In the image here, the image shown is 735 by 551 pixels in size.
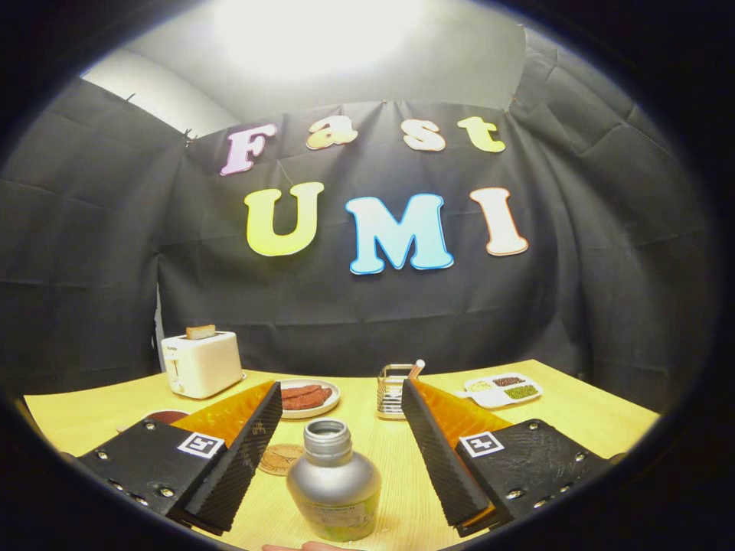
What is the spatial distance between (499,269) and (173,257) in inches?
50.59

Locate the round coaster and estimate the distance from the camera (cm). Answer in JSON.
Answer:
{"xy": [281, 459], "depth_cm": 22.8}

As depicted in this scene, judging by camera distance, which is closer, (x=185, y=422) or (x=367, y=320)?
(x=185, y=422)

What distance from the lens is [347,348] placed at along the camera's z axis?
0.75 m

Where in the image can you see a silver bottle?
(334,482)

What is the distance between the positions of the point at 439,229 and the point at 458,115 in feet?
2.46

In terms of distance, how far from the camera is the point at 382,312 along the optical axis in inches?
30.24

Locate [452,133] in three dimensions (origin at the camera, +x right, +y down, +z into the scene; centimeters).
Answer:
(38.2, -70.6, 87.9)

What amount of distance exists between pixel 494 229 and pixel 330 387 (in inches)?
29.40

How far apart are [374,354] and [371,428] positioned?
1.357ft

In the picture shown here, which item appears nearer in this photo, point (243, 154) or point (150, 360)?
point (150, 360)

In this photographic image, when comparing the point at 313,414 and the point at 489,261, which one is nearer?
the point at 313,414

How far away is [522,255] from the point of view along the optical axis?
753 mm

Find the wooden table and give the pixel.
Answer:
(574, 417)

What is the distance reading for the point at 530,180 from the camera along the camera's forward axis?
81.0 centimetres

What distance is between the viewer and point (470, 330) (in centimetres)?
73.7

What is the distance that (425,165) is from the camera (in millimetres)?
849

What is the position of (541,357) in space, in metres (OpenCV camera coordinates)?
(0.627, 0.319, 0.684)

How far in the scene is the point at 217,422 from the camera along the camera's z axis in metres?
0.08

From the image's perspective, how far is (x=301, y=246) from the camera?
0.81 m
